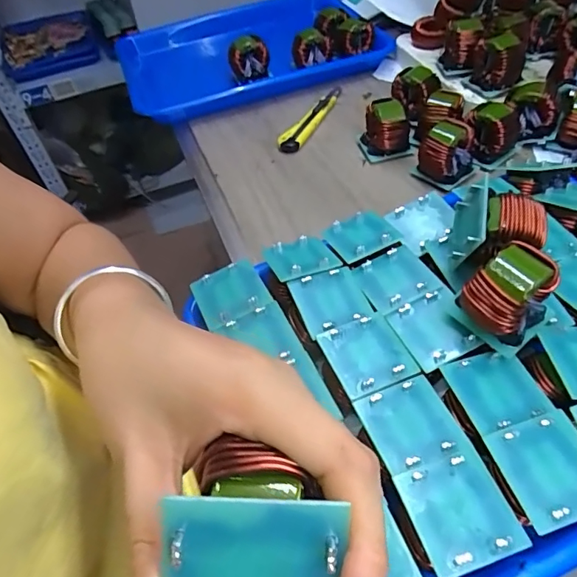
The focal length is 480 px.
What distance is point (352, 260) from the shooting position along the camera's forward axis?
1.084 ft

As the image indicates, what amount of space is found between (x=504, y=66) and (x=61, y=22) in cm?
151.6

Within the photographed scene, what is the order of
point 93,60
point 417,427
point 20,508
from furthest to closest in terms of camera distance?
1. point 93,60
2. point 417,427
3. point 20,508

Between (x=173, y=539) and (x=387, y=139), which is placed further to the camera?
(x=387, y=139)

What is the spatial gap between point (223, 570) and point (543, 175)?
1.178 feet

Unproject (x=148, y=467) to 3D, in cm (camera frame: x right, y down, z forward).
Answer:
(-4.2, 5.4, 14.3)

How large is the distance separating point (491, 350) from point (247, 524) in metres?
0.203

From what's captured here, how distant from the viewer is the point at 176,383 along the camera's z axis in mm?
146

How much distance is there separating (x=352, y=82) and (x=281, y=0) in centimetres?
26.3

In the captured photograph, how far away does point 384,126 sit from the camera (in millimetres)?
455

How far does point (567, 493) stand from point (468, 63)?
1.475ft

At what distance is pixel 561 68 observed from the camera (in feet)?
1.559

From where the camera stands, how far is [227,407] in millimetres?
138

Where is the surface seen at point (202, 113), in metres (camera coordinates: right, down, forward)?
(-0.106, -0.215, 0.587)

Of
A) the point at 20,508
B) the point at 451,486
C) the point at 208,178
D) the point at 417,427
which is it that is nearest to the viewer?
the point at 20,508

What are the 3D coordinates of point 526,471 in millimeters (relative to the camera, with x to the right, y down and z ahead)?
(114, 88, 229)

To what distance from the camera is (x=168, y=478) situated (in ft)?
0.466

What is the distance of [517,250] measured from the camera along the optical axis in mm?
259

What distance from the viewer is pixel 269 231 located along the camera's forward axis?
1.436 feet

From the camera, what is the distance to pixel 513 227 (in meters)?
0.278

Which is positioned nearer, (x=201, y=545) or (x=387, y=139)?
(x=201, y=545)

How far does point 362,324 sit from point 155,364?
0.544 feet

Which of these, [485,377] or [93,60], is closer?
[485,377]
